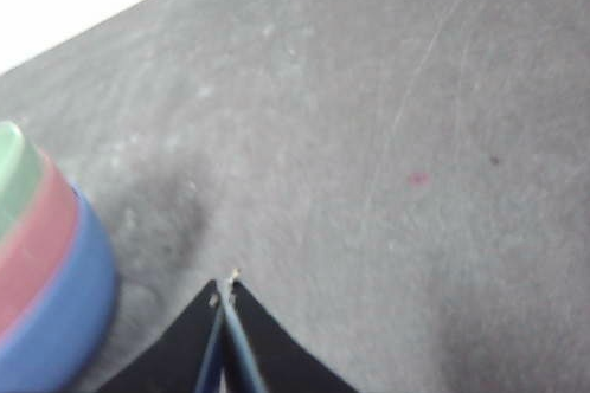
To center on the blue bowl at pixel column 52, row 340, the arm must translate left.
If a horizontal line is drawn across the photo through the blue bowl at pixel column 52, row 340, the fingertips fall above it.
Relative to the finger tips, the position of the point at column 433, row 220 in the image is higher.
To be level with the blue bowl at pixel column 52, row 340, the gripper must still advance 107 mm.
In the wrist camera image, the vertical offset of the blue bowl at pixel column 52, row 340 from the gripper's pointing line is 95 mm down.
